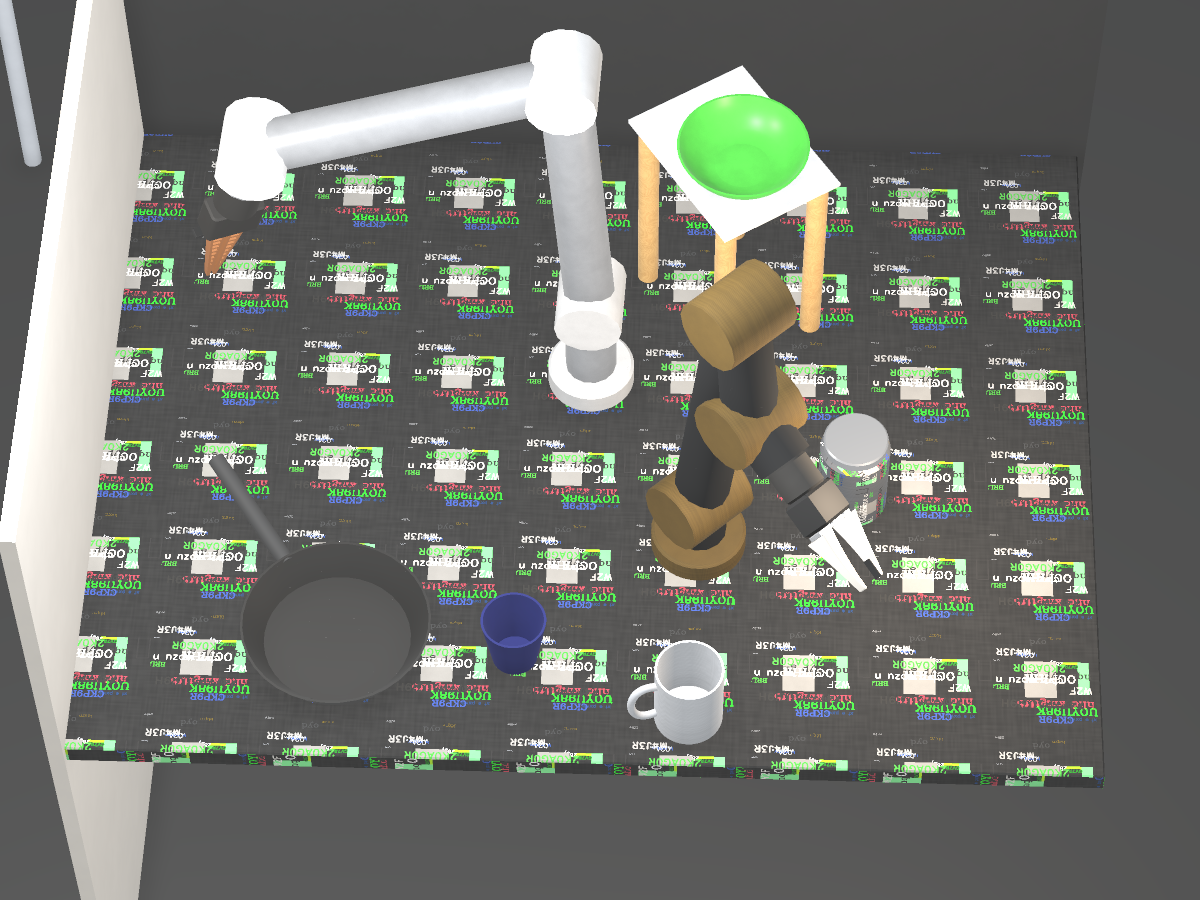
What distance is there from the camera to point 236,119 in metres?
4.826

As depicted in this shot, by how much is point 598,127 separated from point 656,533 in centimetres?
67.3

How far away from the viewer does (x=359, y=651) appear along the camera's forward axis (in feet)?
16.413

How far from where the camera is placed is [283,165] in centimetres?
481.5

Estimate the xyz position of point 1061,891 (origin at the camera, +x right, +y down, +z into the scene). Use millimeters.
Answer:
(655, 626, 5630)

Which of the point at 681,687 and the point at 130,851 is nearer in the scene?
the point at 681,687

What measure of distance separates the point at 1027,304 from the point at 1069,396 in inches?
6.26

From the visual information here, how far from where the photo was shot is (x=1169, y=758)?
18.879ft

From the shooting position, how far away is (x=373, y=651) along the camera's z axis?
500.3cm

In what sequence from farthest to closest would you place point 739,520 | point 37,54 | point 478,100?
1. point 37,54
2. point 739,520
3. point 478,100

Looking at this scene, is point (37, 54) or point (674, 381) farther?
point (37, 54)

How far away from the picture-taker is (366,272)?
535.3cm

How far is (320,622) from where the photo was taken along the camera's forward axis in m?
5.028

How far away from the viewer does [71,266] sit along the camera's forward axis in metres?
4.888

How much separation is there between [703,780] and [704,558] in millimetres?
772

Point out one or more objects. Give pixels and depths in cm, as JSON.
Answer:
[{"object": "jar", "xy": [857, 462], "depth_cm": 500.1}, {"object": "cup", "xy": [513, 631], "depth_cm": 500.8}]

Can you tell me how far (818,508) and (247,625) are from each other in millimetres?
766

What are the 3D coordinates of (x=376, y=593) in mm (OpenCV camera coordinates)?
(-285, 183, 5053)
